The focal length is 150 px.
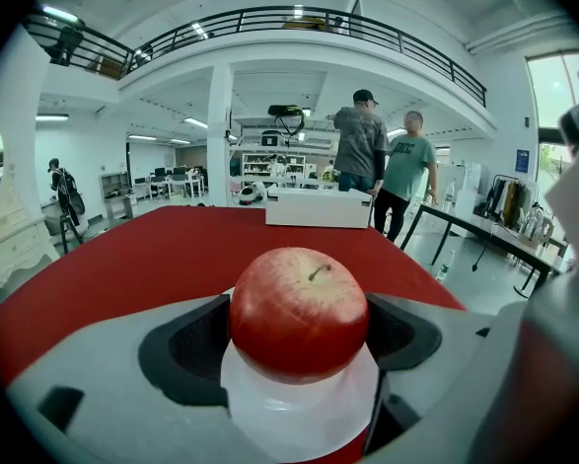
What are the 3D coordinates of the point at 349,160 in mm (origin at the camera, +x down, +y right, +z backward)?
(-632, 528, -1166)

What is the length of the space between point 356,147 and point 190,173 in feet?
19.01

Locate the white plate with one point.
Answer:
(300,421)

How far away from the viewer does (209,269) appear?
193 mm

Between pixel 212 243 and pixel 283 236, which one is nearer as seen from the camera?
pixel 212 243

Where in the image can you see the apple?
(300, 312)

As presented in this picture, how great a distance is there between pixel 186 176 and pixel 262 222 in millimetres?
6055

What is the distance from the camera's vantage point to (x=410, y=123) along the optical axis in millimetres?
1049

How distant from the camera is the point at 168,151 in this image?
15.120ft

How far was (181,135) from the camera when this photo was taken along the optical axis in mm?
4410

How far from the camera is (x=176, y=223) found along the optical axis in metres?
0.33

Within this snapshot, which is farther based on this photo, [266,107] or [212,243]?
[266,107]

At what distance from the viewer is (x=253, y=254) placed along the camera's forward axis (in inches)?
9.19

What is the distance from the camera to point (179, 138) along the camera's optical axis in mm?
4423

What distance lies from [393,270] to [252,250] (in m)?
0.23

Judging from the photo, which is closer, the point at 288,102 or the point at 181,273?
the point at 181,273

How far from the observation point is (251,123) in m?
1.97

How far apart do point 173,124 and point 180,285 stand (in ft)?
20.43

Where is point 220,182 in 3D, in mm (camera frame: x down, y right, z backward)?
(-679, -963, -1906)
